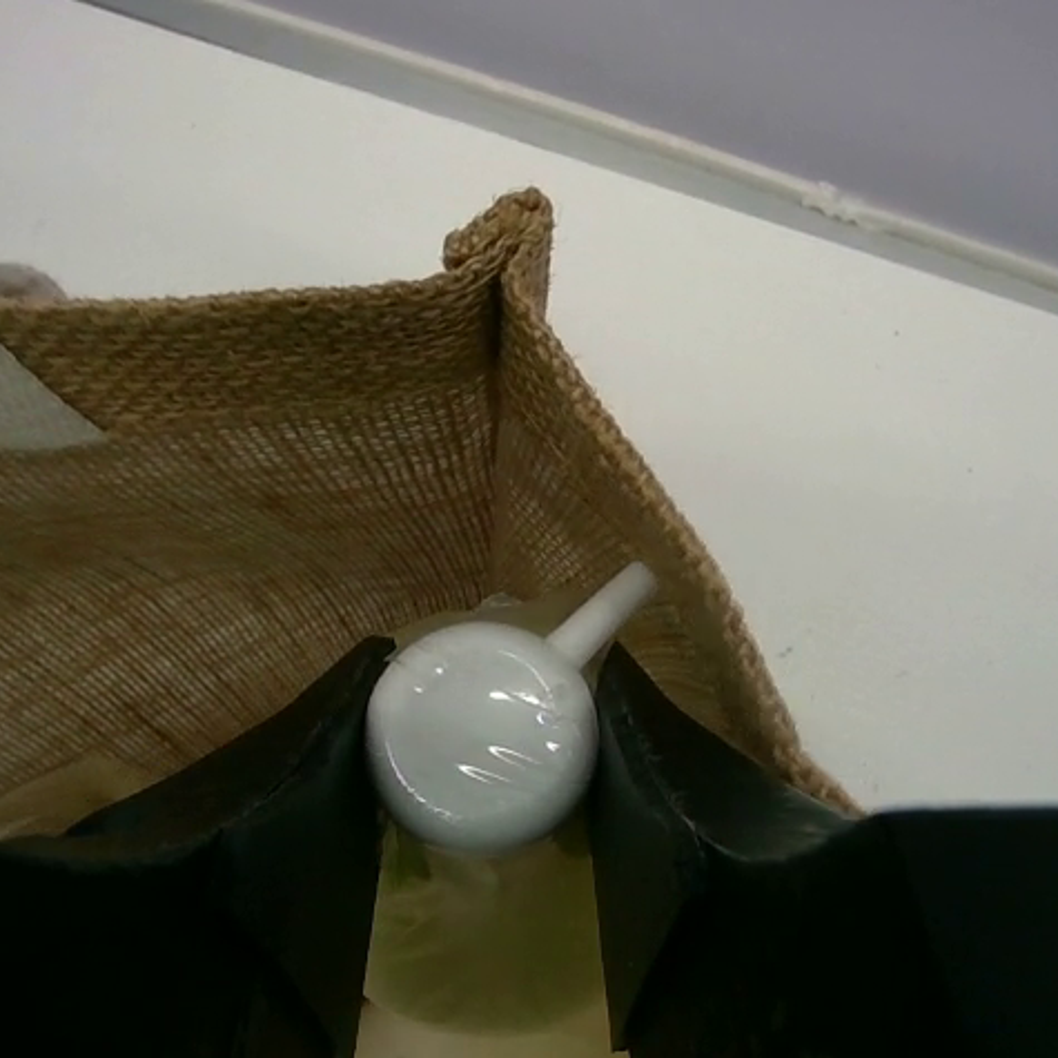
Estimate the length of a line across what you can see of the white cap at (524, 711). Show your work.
Physical span ~ 2.7 cm
Edges: (495, 625), (561, 821)
Apparent span = sqrt((561 - 495)**2 + (821 - 625)**2) = 207 px
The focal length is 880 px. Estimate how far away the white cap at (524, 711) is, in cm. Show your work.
Distance from the camera = focal length * physical span / apparent span = 880 * 2.7 / 207 = 11.5 cm
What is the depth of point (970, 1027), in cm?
3.0
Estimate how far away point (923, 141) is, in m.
0.37
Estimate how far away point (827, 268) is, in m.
0.39
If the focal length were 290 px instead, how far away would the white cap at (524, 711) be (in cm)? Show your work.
Distance from the camera = focal length * physical span / apparent span = 290 * 2.7 / 207 = 3.8 cm
